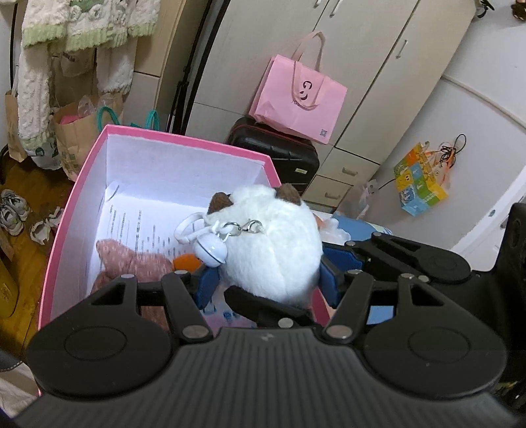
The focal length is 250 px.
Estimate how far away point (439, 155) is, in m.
0.840
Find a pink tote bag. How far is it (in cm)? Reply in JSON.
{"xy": [296, 100], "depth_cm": 84.0}
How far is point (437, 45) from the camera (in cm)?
75.1
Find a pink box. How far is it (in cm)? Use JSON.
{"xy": [141, 180], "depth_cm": 28.3}
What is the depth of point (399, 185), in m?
0.975
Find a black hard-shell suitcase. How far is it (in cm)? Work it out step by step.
Pixel: (295, 156)
Edges: (236, 121), (315, 174)
Size in pixels = √((315 - 236)² + (174 - 121)²) = 95 px
Actual size ≈ 36.7 cm
Distance from the camera = focal length · actual size / size in pixels = 250 · 36.7 / 95 = 96.6 cm
